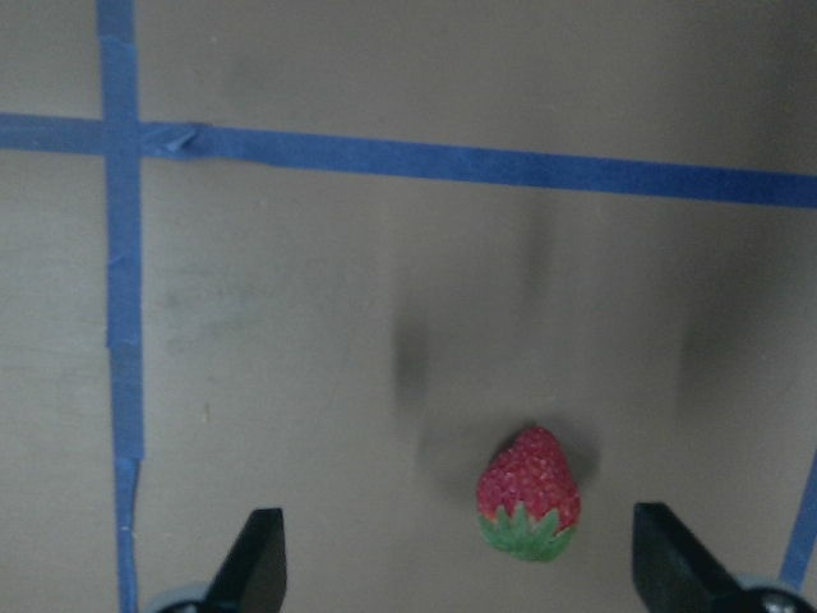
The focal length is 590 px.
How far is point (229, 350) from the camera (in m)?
0.187
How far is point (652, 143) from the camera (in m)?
0.176
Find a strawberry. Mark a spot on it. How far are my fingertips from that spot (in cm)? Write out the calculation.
Where the fingertips would meet: pixel (455, 521), depth ≈ 16.0 cm
Strawberry: pixel (529, 505), depth ≈ 17.7 cm
Forward = object depth - fingertip depth = 17.7 - 16.0 = 1.7 cm
Right of the fingertips ≈ 2.3 cm
Down from the fingertips ≈ 0.1 cm
Straight-line distance = √(forward² + right² + down²) = √(1.7² + 2.3² + 0.1²) = 2.9 cm
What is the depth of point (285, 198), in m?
0.176
